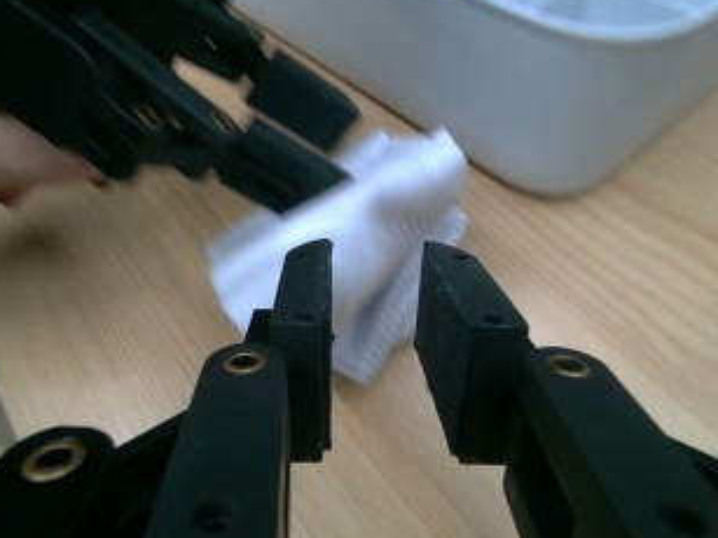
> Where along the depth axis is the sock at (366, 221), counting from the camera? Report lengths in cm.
14.9 cm or so.
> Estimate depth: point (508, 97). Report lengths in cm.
About 19.4 cm from the camera.
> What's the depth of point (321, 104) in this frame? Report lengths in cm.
It's about 18.3 cm away.
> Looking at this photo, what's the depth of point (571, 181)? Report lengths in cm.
That's 21.6 cm.
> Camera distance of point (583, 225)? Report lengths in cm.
Somewhere near 21.7 cm.
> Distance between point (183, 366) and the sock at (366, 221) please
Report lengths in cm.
Best guess: 9.3 cm.
